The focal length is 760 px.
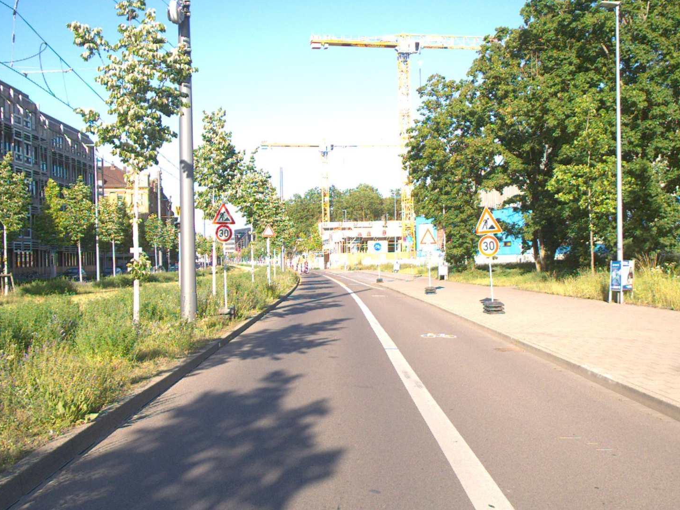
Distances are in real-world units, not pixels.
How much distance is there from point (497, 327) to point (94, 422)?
11.8 m

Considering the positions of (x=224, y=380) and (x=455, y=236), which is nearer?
(x=224, y=380)

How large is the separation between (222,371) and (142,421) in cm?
342

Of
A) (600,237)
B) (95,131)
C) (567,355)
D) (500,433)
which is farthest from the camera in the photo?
(600,237)

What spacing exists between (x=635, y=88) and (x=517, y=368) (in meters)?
23.7

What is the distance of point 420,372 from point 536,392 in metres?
2.08

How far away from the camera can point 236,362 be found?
469 inches

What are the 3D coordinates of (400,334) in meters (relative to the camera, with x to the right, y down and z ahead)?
(1.32, 1.66, 16.55)

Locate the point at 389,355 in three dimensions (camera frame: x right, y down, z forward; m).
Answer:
(0.82, 1.62, 12.77)

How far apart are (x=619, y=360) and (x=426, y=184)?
47.4m

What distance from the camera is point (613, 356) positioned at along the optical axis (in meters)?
11.5

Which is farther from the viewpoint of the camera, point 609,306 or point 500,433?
point 609,306

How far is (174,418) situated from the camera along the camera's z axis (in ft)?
25.0

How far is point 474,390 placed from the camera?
934cm

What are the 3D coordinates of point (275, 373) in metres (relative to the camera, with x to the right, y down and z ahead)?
(-0.92, 1.61, 10.81)

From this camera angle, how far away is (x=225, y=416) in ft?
25.5

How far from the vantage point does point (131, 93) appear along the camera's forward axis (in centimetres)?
1347

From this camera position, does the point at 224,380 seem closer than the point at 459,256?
Yes

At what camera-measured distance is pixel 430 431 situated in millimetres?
6996

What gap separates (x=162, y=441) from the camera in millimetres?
6661

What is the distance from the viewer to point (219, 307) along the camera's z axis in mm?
21706

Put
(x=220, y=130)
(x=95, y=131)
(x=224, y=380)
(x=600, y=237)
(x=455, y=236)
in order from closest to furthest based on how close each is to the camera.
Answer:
(x=224, y=380) → (x=95, y=131) → (x=220, y=130) → (x=600, y=237) → (x=455, y=236)

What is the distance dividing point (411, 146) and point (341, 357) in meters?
43.9
